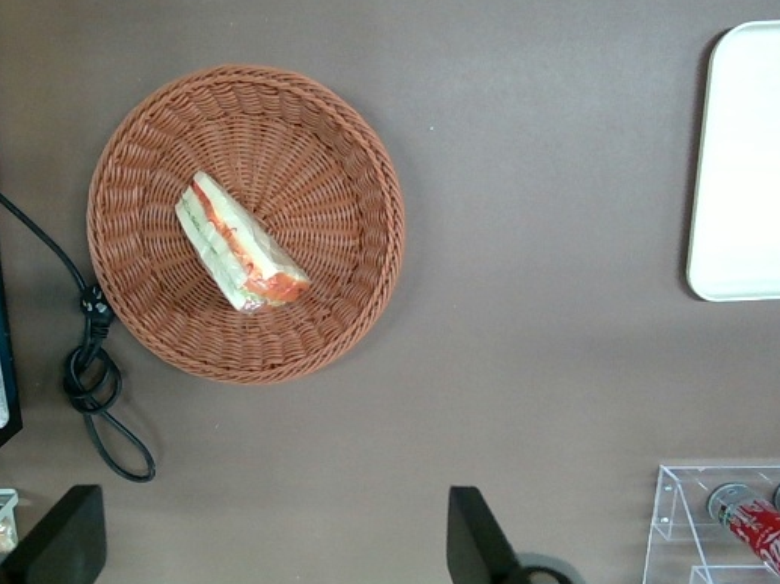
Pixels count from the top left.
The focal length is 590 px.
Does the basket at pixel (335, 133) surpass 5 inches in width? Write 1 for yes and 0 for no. 1
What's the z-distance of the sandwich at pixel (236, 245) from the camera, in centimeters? It's roughly 49.5 centimeters from the lens.
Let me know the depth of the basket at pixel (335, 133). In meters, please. Approximately 0.533 meters.
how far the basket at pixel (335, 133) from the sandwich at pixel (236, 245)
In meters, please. Roughly 0.141 meters in a straight line.
